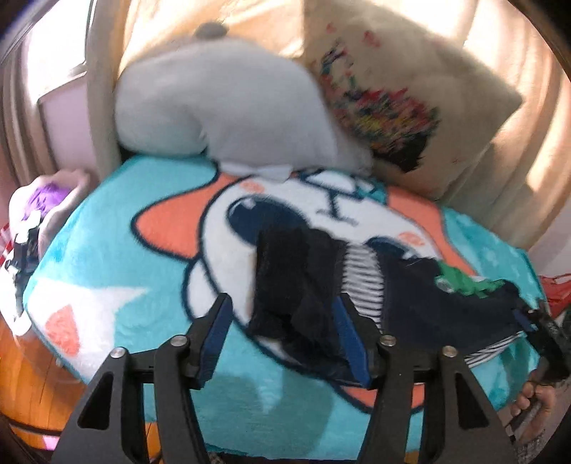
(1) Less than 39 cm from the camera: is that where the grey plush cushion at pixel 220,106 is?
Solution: Yes
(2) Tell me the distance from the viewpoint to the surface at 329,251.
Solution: Approximately 19.5 cm
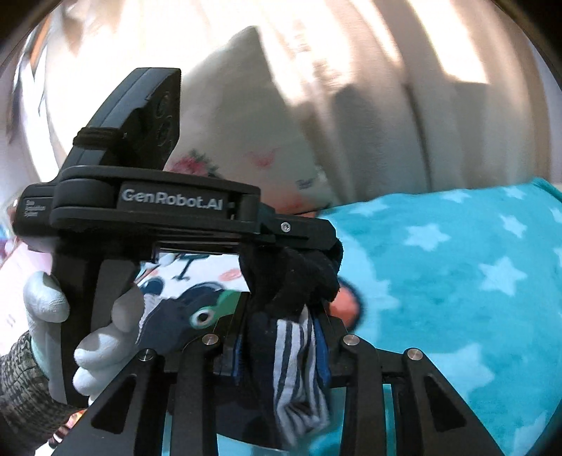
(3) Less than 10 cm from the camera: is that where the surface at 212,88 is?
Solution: No
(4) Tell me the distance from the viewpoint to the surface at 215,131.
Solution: Approximately 25.7 cm
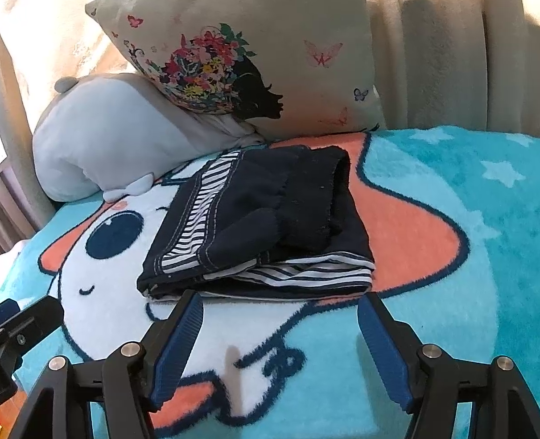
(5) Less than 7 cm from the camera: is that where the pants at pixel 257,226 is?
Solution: No
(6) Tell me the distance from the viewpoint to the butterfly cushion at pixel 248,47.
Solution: Approximately 25.1 cm
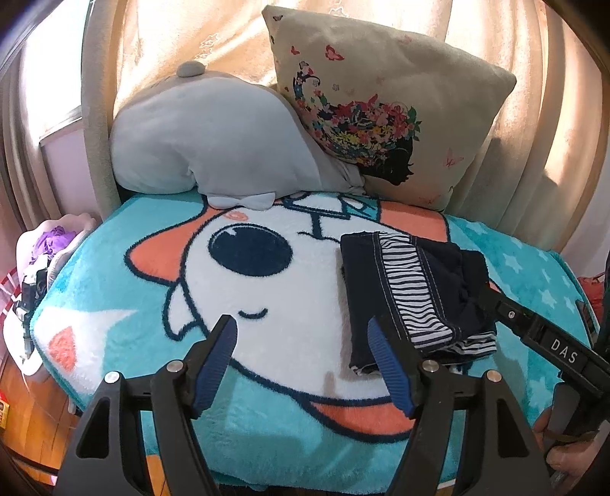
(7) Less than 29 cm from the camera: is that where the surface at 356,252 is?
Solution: Yes
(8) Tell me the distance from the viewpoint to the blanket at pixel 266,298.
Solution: Approximately 21.9 cm
